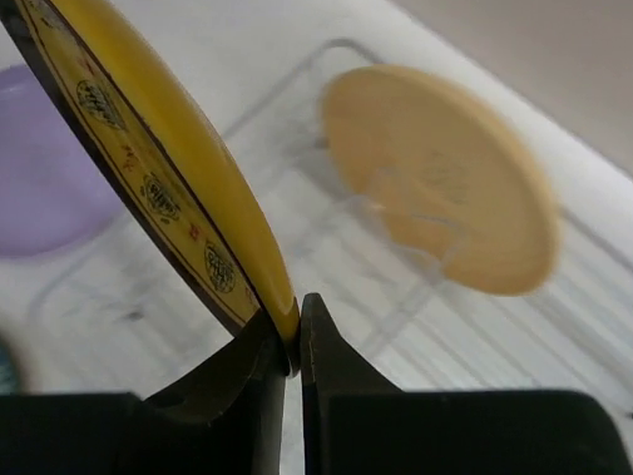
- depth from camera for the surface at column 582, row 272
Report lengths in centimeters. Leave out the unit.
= 43.8
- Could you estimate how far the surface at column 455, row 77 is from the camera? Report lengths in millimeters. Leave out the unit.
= 498
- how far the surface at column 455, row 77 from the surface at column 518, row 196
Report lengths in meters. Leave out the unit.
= 0.254
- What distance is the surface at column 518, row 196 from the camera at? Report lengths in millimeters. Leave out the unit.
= 285
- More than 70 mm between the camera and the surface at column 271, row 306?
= Yes.
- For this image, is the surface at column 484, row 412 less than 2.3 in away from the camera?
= Yes.
